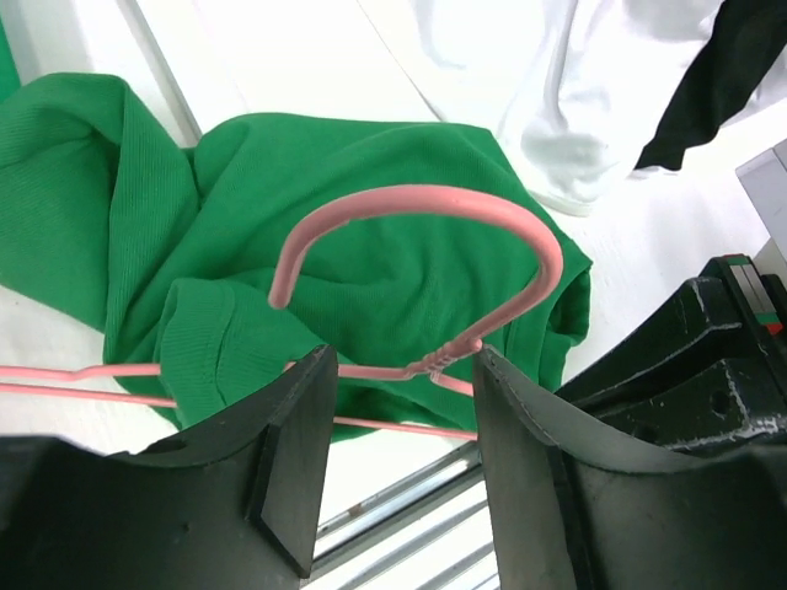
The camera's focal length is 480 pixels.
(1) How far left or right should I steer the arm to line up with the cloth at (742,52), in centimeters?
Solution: Something like 24 cm to the right.
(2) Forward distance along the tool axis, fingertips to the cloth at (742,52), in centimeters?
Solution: 27 cm in the pointing direction.
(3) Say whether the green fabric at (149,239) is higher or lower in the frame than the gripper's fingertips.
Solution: The green fabric at (149,239) is higher in the frame.
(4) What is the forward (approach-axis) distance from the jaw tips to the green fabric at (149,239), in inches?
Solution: The green fabric at (149,239): 4 in.
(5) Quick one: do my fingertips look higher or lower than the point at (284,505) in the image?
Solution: In the image, the fingertips appear higher than the point at (284,505).
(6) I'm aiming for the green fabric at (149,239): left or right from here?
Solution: Left for the green fabric at (149,239).
